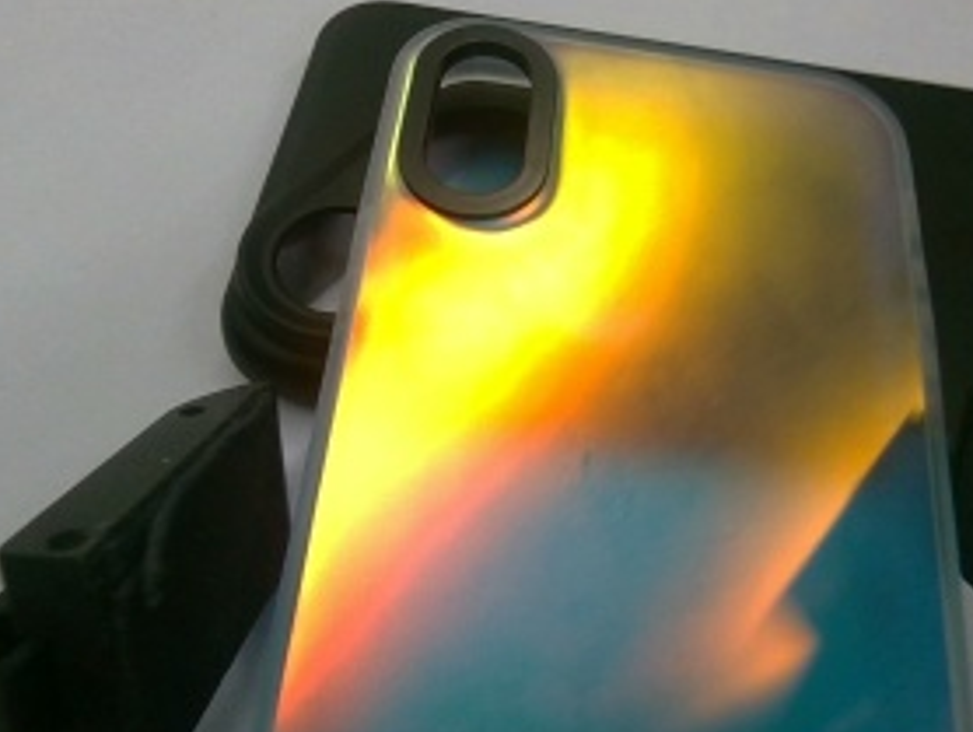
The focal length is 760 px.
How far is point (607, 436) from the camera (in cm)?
8.5
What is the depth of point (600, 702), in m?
0.074
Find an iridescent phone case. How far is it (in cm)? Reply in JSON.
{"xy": [621, 635], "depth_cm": 7.7}
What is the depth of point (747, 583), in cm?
8.0
